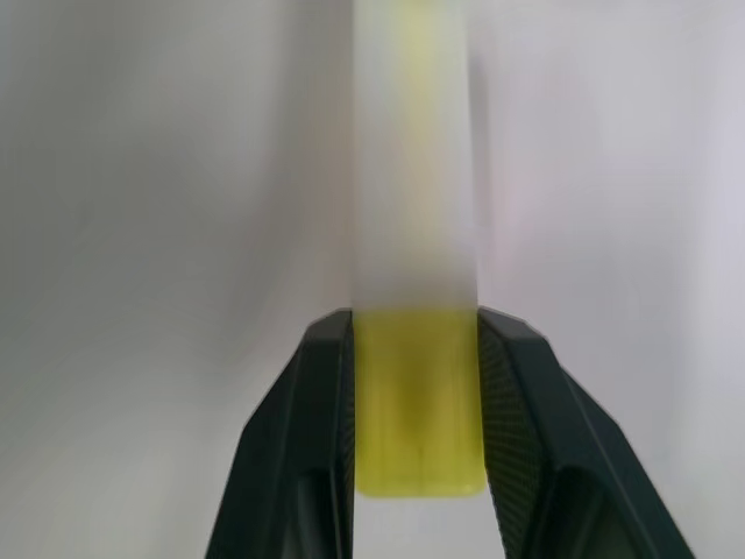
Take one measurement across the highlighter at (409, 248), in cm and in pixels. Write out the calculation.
Physical span ≈ 2.3 cm
Edge pixels: (354, 249), (472, 247)
Span in pixels = √((472 − 354)² + (249 − 247)²) = 118 px
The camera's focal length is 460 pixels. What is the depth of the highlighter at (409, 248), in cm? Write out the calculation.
Distance from the camera = focal length × physical span ÷ span in pixels = 460 × 2.3 ÷ 118 = 9.0 cm
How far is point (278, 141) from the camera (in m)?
0.127
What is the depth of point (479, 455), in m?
0.083
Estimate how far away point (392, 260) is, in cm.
8.8
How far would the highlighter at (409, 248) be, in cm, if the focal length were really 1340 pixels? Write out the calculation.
Distance from the camera = focal length × physical span ÷ span in pixels = 1340 × 2.3 ÷ 118 = 26.1 cm
